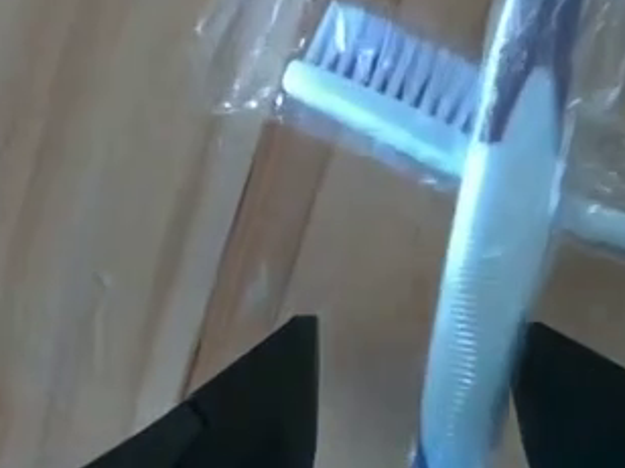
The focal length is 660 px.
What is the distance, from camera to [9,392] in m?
0.112

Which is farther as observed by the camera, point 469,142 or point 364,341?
point 364,341

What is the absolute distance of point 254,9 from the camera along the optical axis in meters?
0.101

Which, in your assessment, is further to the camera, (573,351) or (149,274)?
(149,274)

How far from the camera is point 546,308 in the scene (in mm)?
112

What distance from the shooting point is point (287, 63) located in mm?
103

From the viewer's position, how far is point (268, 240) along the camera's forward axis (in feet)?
0.356

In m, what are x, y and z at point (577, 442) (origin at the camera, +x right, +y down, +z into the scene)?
(0.031, 0.025, 0.075)

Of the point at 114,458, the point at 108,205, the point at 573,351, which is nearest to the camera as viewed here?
the point at 114,458

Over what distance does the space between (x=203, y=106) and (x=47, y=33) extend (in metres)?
0.025

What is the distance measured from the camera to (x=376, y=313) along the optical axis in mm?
112

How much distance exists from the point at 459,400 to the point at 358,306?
0.081 feet

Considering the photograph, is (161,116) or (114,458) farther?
(161,116)

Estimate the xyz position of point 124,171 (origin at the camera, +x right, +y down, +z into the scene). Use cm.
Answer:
(-2.9, -1.0, 10.6)

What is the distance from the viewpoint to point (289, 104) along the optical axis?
0.342 ft

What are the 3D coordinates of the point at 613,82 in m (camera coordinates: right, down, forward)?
(0.049, -0.025, 0.104)

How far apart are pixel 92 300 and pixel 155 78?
1.48 inches

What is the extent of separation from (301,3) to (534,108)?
39 mm

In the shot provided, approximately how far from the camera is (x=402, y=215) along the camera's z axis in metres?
0.108

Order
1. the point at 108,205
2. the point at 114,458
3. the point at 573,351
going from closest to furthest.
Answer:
the point at 114,458, the point at 573,351, the point at 108,205

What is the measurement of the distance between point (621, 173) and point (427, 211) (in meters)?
0.033

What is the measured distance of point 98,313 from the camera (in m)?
0.110
